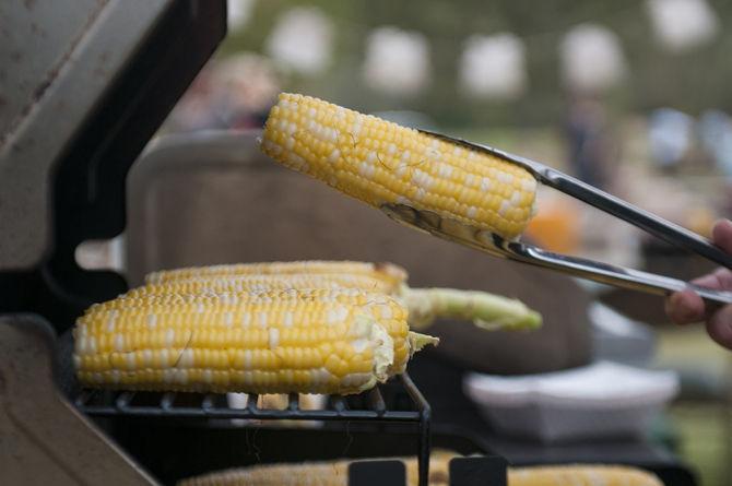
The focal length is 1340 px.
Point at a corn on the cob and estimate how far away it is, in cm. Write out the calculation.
Pixel: (346, 277)
Edges: (150, 274), (540, 317)
Size in the image = √((540 - 150)² + (317 - 274)²) = 392 px
Real size ≈ 22.0 cm
Distance = focal length · real size / size in the image = 1340 · 22.0 / 392 = 75.2 cm
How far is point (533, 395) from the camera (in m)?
1.041
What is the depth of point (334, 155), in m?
0.662
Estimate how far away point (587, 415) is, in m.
1.020
